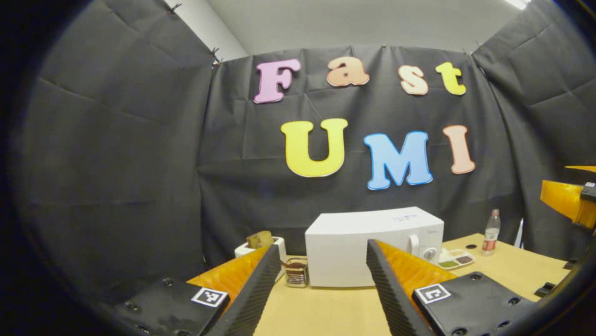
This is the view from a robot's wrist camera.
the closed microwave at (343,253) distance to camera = 0.569 meters
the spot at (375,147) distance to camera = 0.982 meters
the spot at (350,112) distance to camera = 1.045 meters
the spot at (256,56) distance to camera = 1.257 meters
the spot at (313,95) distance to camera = 1.109 meters
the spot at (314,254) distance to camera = 0.592 meters
